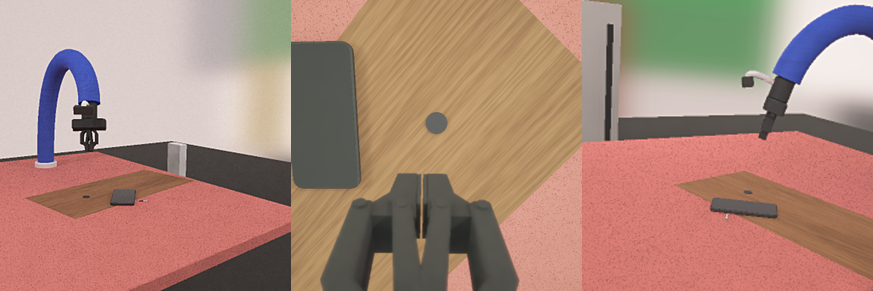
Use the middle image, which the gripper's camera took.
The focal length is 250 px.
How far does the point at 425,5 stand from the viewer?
0.23 m

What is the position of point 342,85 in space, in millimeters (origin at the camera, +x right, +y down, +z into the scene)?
(-89, -57, 234)

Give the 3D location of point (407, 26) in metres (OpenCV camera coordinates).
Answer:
(-0.027, -0.110, 0.233)

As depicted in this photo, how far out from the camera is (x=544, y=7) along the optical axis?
0.760 ft

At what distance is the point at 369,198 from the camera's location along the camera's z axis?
10.38 inches

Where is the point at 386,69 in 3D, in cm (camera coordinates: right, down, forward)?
(-4.8, -7.2, 24.0)

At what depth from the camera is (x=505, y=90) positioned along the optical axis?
244 mm

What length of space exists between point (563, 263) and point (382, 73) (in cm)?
27.8

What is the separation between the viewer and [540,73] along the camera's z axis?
0.24 metres

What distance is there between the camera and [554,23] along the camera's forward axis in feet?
0.77

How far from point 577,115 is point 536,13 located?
4.08 inches

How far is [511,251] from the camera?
10.88 inches

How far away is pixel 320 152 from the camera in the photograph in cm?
24.6

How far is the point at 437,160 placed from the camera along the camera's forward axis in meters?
0.26
